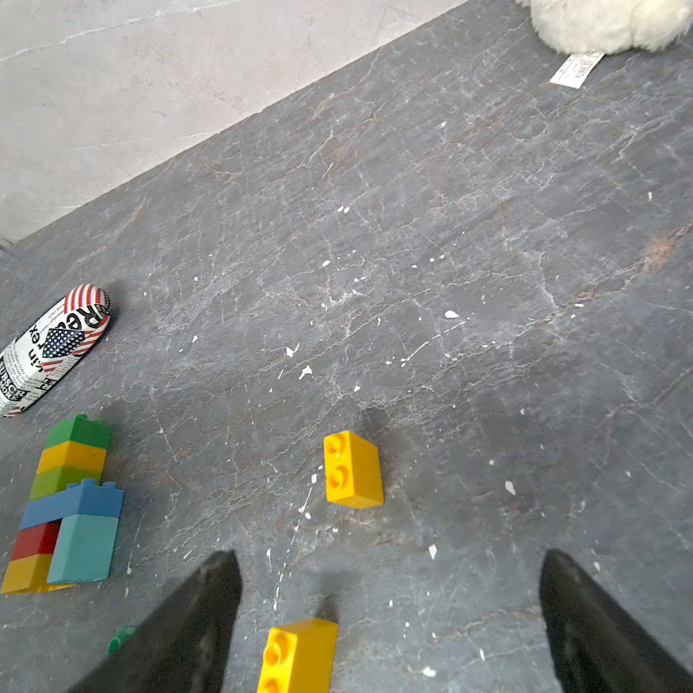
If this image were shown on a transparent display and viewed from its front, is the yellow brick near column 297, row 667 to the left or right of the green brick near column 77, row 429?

right

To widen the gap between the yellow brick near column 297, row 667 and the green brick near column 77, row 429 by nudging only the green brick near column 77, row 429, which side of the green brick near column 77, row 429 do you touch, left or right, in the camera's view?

right

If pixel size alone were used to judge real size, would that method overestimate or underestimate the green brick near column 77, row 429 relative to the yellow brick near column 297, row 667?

underestimate

